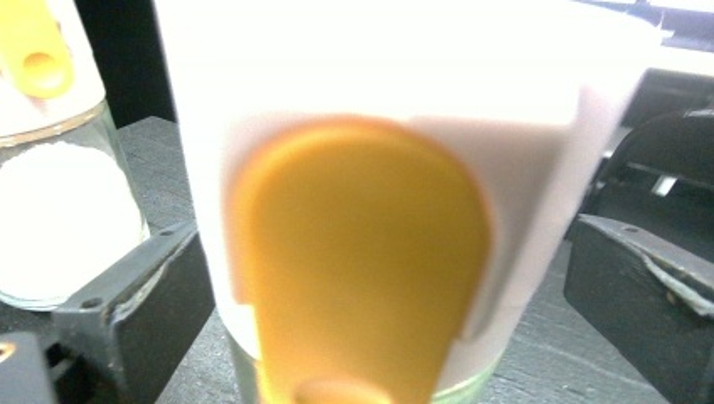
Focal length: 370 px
### Work out how far the surface at (543, 357) is from the camera's viewpoint.
roughly 21.2cm

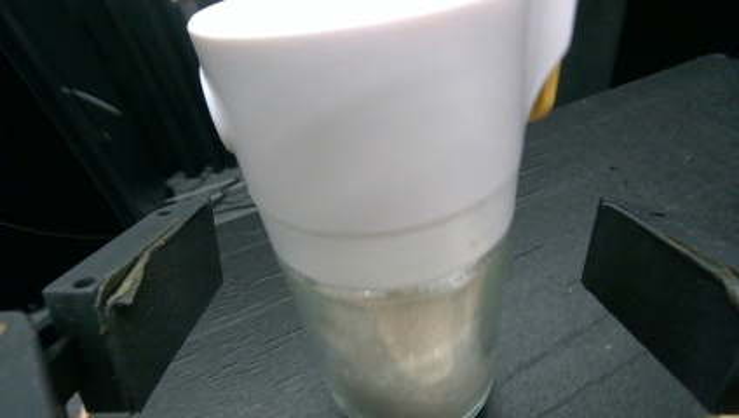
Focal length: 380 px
### Work out how far the surface at (527, 216) is from the camera's viewpoint.
roughly 27.2cm

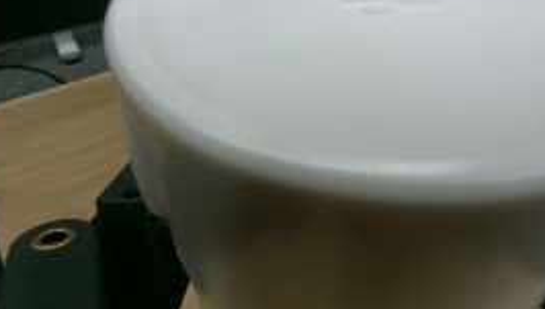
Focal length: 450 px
### Work out how far the surface at (48, 111) is from the camera's viewpoint.
roughly 38.8cm

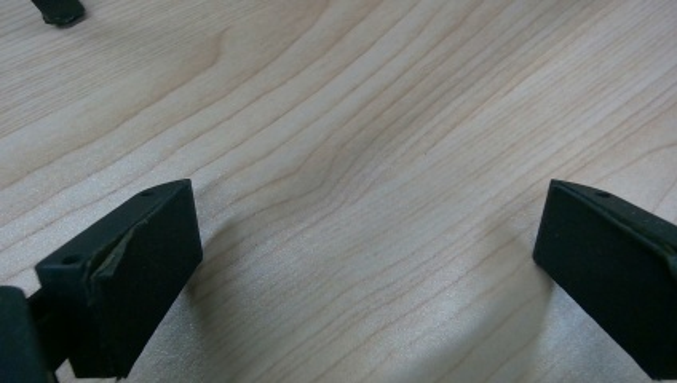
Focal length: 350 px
### Work out how far the wooden table at (360, 160) is from the camera's viewpoint.
roughly 8.3cm

